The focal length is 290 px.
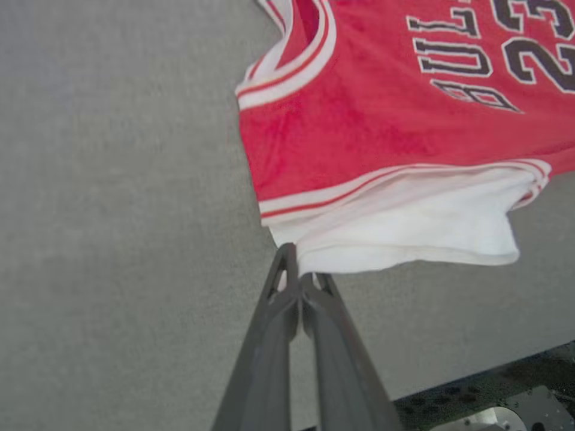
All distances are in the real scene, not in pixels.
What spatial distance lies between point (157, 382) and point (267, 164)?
6.04 inches

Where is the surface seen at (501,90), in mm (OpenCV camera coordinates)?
(140, -82, 181)

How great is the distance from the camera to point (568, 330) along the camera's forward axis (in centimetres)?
21.1

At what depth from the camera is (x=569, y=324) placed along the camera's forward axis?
0.691 ft

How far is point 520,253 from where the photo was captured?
8.34 inches

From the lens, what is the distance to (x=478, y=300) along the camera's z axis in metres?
0.210

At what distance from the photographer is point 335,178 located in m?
0.169

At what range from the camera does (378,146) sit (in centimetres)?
17.1

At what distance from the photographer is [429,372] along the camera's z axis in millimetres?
207

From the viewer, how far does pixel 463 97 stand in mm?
178

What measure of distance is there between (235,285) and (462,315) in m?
0.164

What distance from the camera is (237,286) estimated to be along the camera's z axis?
18.8 centimetres

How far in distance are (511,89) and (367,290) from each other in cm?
16.7

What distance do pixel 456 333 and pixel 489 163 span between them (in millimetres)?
123

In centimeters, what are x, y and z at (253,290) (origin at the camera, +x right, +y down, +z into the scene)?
(-2.2, 4.7, 18.9)

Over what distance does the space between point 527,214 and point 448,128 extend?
0.354 ft

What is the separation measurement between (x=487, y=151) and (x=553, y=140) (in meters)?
0.053

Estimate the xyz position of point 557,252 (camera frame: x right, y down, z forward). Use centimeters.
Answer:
(20.7, 2.9, 21.2)
